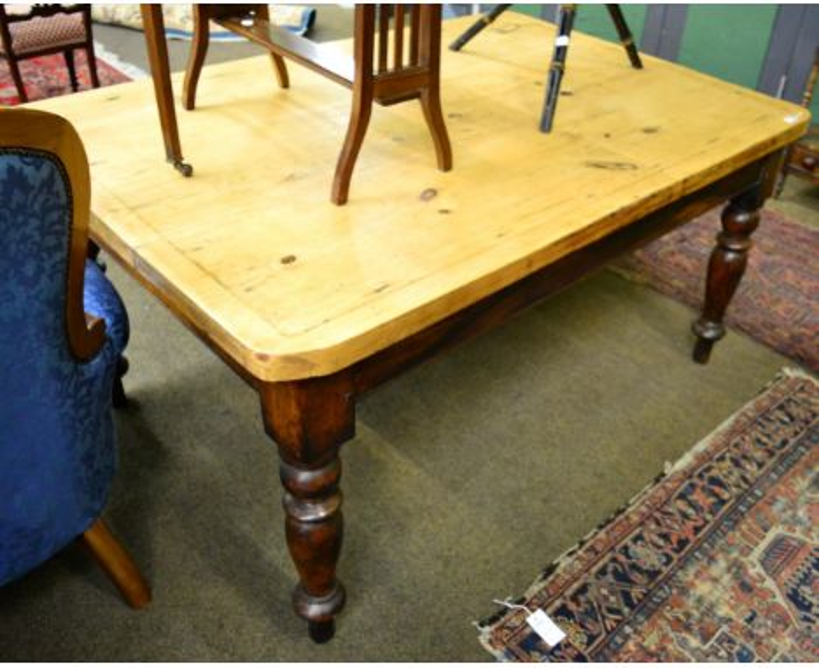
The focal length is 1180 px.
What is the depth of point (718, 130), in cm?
348.4
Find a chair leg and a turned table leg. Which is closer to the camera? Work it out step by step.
Chair leg: at (116, 565), depth ≈ 310.5 cm
Turned table leg: at (314, 487), depth ≈ 274.3 cm
Compare the depths: 274.3 < 310.5
Closer to the camera: turned table leg
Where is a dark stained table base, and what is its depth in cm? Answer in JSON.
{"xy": [335, 397], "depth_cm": 264.4}
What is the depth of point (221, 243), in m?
2.781
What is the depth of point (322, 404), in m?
2.629
